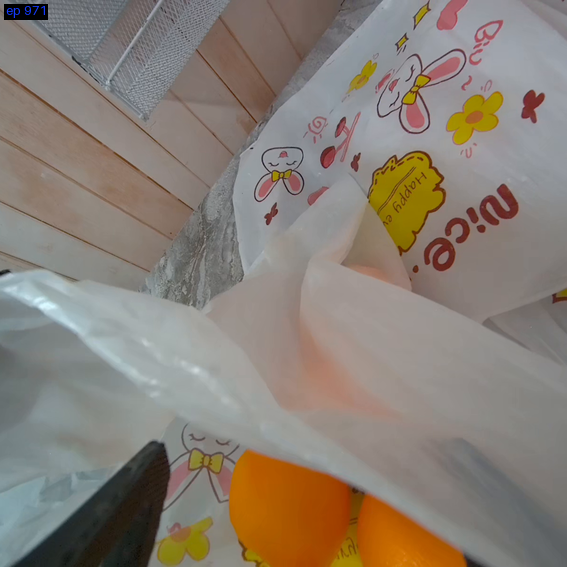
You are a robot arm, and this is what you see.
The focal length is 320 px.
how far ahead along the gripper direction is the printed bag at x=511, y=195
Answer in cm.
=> 13.5 cm
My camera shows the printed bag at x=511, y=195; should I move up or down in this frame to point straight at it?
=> up
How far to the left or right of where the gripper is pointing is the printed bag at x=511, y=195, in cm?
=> 12.4 cm right
